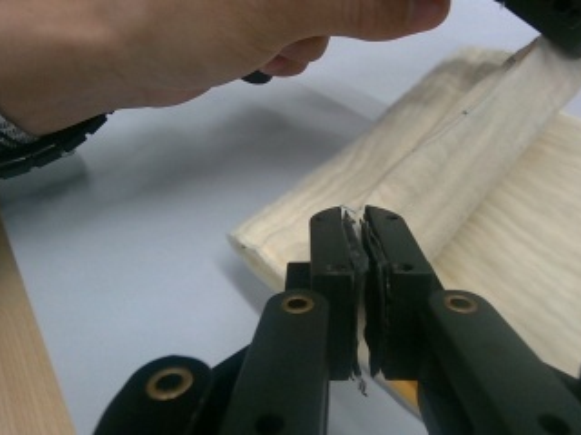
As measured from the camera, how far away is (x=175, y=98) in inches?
6.91

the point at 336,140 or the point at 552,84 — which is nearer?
the point at 552,84

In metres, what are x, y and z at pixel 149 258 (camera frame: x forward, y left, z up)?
(0.183, 0.063, -0.018)

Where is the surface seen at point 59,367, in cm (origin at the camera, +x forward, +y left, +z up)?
(15.8, 8.9, -5.8)

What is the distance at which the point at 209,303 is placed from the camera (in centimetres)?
16.3

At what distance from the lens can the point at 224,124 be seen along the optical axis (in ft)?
0.767

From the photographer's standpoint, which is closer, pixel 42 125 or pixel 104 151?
pixel 42 125

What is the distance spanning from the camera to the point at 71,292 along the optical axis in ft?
0.586

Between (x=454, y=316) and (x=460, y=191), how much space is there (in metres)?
0.070

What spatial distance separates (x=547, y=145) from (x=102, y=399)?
0.711ft

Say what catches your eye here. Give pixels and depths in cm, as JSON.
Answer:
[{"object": "cloth", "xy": [478, 145], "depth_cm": 13.4}]

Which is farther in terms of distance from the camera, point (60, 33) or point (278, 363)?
point (60, 33)

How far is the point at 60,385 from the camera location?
153mm

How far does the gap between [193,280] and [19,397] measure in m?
0.076

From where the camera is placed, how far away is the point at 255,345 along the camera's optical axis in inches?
2.40

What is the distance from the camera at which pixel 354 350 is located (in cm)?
7.9

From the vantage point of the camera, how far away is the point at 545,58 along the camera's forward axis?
133 millimetres

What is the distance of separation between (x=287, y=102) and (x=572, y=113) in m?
0.153
